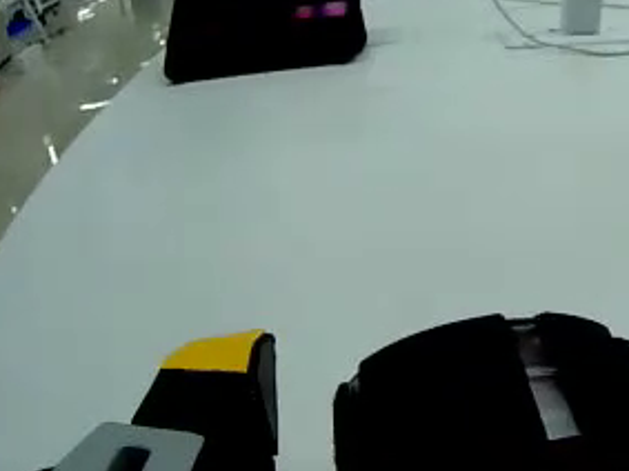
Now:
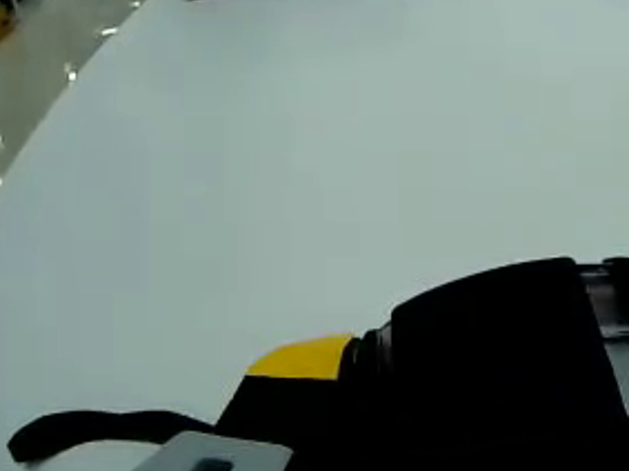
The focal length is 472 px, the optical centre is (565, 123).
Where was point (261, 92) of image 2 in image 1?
[239, 179]
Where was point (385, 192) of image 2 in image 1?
[357, 272]
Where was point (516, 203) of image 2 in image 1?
[479, 278]
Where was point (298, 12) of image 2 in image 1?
[272, 100]
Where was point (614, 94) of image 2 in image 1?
[570, 169]
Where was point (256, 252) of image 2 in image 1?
[241, 328]
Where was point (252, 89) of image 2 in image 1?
[231, 176]
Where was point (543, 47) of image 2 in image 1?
[503, 129]
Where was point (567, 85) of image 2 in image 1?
[526, 164]
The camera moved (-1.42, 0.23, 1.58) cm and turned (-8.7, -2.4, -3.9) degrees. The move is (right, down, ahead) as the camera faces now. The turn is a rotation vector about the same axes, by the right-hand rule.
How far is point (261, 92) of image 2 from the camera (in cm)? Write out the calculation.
In image 1: (239, 179)
Lens distortion: too large to triangulate
Estimated depth ≈ 25.7 cm
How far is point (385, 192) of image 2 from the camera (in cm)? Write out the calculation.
In image 1: (357, 272)
Lens distortion: too large to triangulate
Estimated depth ≈ 20.9 cm
